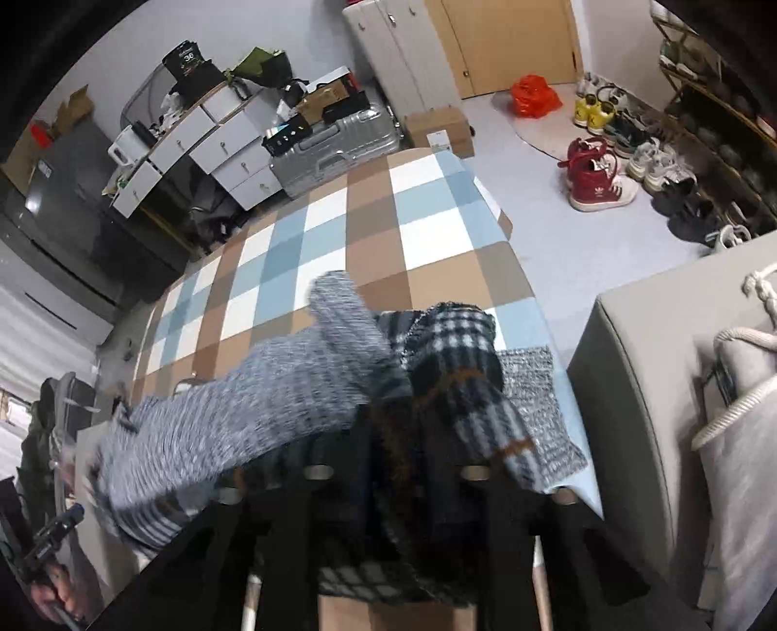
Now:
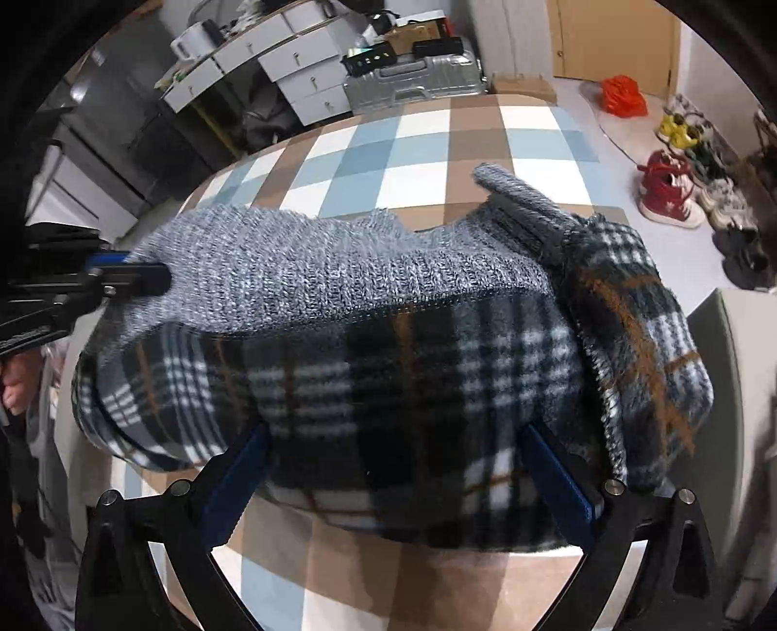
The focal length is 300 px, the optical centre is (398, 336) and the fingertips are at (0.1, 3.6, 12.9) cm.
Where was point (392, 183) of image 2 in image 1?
[304, 281]
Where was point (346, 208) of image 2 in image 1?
[273, 313]
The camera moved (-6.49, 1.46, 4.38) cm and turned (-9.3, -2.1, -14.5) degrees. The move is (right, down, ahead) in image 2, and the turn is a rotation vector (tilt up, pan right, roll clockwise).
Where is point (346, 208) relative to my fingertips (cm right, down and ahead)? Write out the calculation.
In image 1: (273, 313)
Lens distortion: too large to triangulate
Depth ≈ 27.8 cm
Right of the camera ≈ -5.2 cm
Down from the camera ≈ -12.8 cm
From the fingertips = (right, down, depth) - fingertips = (-5.2, -12.8, 27.8) - (0.1, 3.6, 12.9) = (-5.3, -16.4, 14.9) cm
Is that point where the fingertips would close? no
